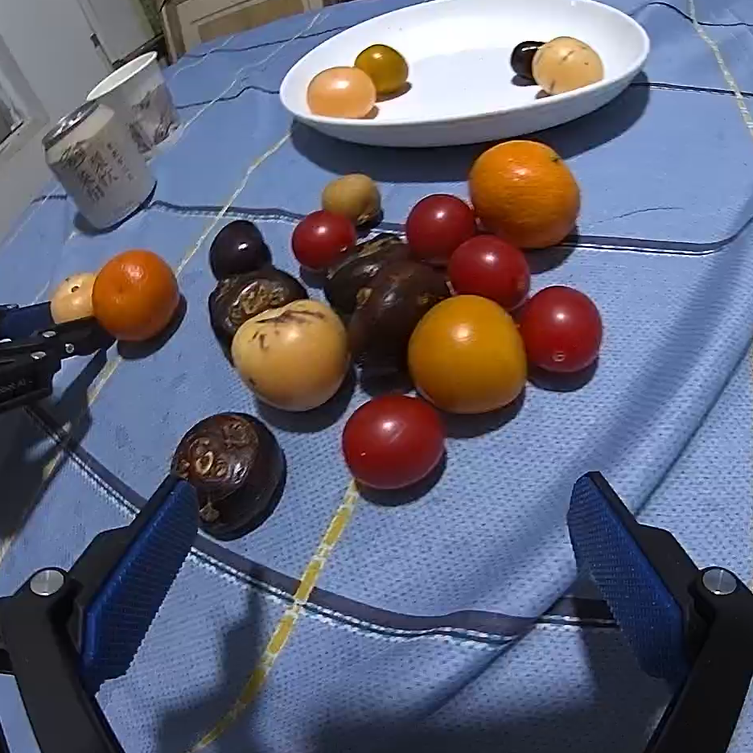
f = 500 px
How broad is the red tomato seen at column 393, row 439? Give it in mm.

roughly 31 millimeters

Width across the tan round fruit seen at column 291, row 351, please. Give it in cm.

roughly 3.9 centimeters

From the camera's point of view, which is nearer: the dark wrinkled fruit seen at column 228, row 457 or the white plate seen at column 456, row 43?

the dark wrinkled fruit

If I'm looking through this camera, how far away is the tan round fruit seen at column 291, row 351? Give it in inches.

roughly 6.3 inches

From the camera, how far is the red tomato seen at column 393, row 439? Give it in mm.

roughly 142 millimeters

